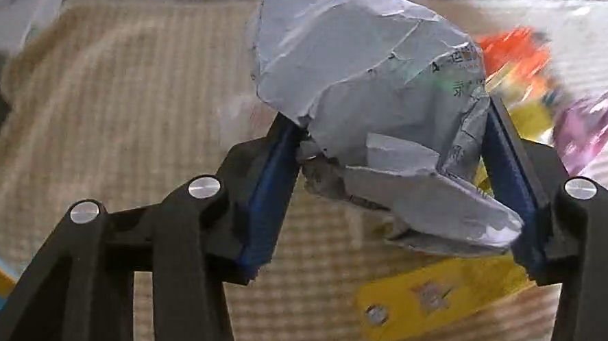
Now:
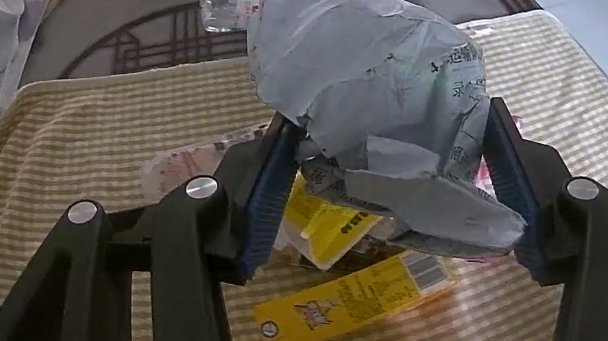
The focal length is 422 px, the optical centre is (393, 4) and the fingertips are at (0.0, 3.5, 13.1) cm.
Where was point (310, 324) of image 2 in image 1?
[425, 310]
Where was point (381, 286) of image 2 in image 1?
[506, 266]
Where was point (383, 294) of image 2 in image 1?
[507, 275]
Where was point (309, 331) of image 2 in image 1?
[423, 317]
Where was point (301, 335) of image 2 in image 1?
[413, 322]
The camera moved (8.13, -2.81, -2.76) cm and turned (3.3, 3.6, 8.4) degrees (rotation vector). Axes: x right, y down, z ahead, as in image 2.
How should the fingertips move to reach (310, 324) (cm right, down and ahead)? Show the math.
Match in image 1: (425, 310)
Lens distortion: too large to triangulate
Depth ≈ 20.0 cm
Right of the camera ≈ -5.1 cm
Down from the camera ≈ 19.7 cm
Offset = (right, down, depth) − fingertips = (-5.1, 19.7, 20.0) − (0.0, 3.5, 13.1) = (-5.1, 16.2, 6.9) cm
If I closed now, would that point be between the fingertips? no
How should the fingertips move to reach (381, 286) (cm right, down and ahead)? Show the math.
Match in image 1: (506, 266)
Lens distortion: too large to triangulate
Depth ≈ 22.4 cm
Right of the camera ≈ -0.7 cm
Down from the camera ≈ 17.9 cm
Offset = (right, down, depth) − fingertips = (-0.7, 17.9, 22.4) − (0.0, 3.5, 13.1) = (-0.7, 14.4, 9.3) cm
If I closed now, would that point be between the fingertips? no
